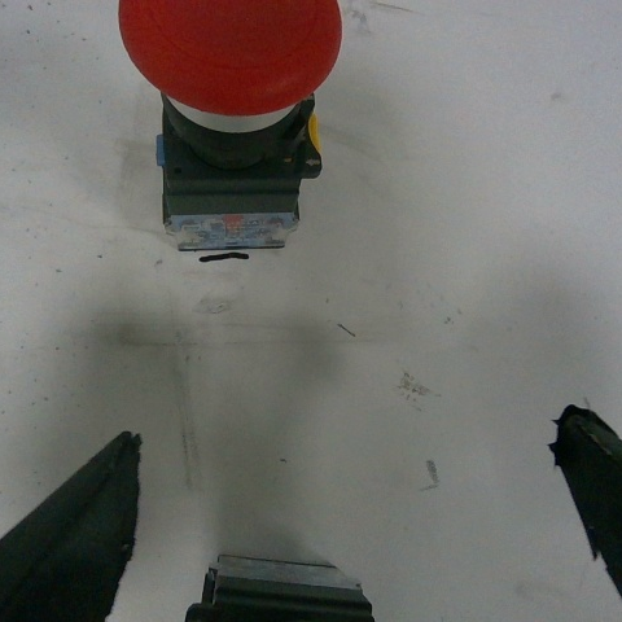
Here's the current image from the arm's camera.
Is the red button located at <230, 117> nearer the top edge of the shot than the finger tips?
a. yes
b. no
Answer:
a
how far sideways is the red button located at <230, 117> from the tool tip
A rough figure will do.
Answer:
18 millimetres to the left
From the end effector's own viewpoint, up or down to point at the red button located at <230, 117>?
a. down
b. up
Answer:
b
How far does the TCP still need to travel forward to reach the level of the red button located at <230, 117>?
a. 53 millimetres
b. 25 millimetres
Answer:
b
